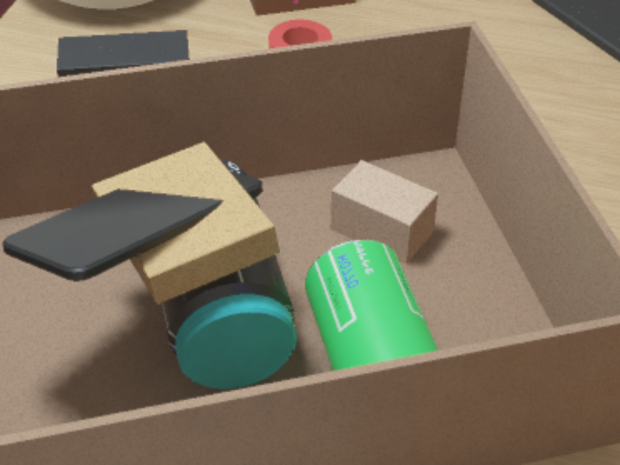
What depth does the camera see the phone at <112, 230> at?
665 mm
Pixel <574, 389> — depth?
659 mm
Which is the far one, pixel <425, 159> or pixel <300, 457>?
Pixel <425, 159>
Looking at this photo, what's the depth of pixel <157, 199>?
704 mm
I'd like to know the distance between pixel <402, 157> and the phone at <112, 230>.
312 mm
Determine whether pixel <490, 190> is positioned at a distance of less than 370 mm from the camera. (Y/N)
N
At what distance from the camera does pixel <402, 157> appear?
905 mm
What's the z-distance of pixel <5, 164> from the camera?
813 mm
